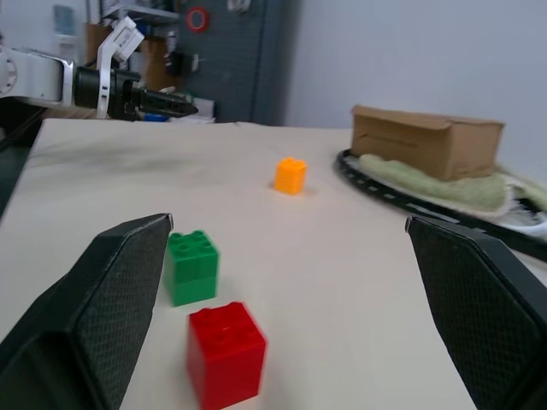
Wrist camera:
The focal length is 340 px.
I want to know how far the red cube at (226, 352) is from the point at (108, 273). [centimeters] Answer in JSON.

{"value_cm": 10.5}

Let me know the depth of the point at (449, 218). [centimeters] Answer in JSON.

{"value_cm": 40.6}

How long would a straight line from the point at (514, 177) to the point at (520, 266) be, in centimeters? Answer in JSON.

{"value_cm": 62.3}

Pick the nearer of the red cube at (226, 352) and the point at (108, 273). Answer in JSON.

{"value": "point at (108, 273)"}

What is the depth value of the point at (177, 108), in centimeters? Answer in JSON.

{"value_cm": 42.5}

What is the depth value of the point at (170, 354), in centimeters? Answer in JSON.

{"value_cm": 18.8}

